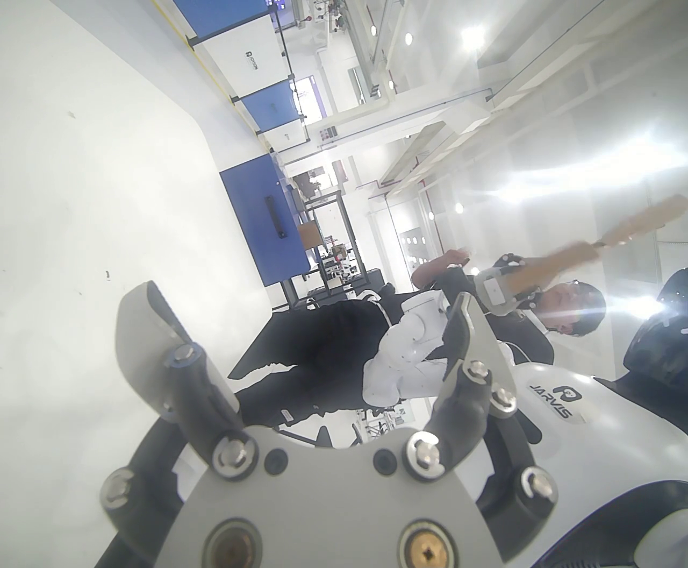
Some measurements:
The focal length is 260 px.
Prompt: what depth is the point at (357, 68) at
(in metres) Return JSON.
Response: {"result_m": 5.933}

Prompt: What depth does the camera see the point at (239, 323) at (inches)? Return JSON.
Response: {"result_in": 21.9}

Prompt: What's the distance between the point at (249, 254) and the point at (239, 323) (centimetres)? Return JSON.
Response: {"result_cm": 28.3}

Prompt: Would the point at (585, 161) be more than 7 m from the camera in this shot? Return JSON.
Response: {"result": false}

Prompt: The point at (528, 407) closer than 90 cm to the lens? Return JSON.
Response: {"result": true}

